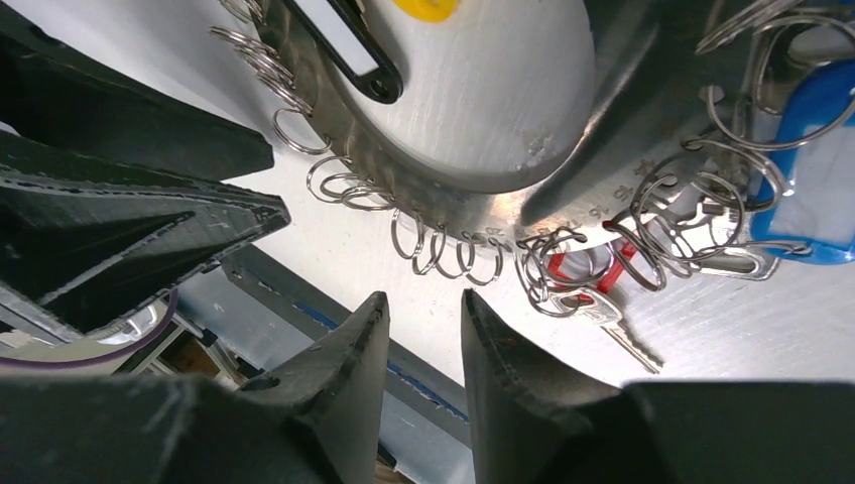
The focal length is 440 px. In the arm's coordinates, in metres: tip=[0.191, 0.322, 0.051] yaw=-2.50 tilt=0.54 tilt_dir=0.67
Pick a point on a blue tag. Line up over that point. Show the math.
Blue tag: at (820, 172)
Going straight down, the gripper lands at: (464, 241)
Offset right in the picture ≈ 0.077 m
Offset up in the picture ≈ 0.068 m
Picture right, in the arm's axes = (cos(yaw), sin(yaw)) = (cos(-2.50), sin(-2.50)) = (-0.801, -0.598)
Picture up, in the arm's axes = (-sin(yaw), cos(yaw)) = (0.598, -0.801)
Move = offset right * picture right + offset up * picture up = 0.077 * (-0.801, -0.598) + 0.068 * (0.598, -0.801) = (-0.021, -0.101) m
Goal = tip + move = (0.191, 0.322) + (-0.021, -0.101) = (0.170, 0.221) m
Distance to move = sqrt((-0.021)^2 + (-0.101)^2) = 0.103 m
Lined up before moving (within 0.02 m)? 0.103 >= 0.02, so no
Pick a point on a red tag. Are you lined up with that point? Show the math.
Red tag: at (589, 272)
Going straight down, the gripper lands at: (464, 241)
Offset right in the picture ≈ 0.046 m
Offset up in the picture ≈ 0.008 m, after correcting for the viewing angle (in raw pixels, the point is below the landing spot)
Picture right, in the arm's axes = (cos(yaw), sin(yaw)) = (cos(-2.50), sin(-2.50)) = (-0.801, -0.598)
Picture up, in the arm's axes = (-sin(yaw), cos(yaw)) = (0.598, -0.801)
Move = offset right * picture right + offset up * picture up = 0.046 * (-0.801, -0.598) + 0.008 * (0.598, -0.801) = (-0.032, -0.034) m
Goal = tip + move = (0.191, 0.322) + (-0.032, -0.034) = (0.159, 0.288) m
Distance to move = sqrt((-0.032)^2 + (-0.034)^2) = 0.047 m
Lined up (within 0.02 m)? 0.047 >= 0.02, so no
